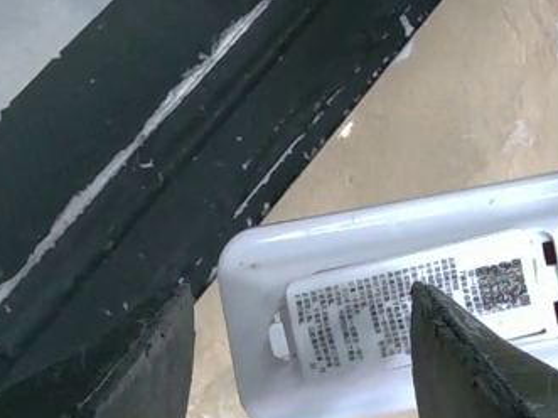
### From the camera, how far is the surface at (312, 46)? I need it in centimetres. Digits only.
32.7

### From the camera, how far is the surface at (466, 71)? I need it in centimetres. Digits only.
34.0

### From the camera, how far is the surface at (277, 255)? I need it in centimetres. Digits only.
17.1

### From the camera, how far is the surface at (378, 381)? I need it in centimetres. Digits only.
16.7

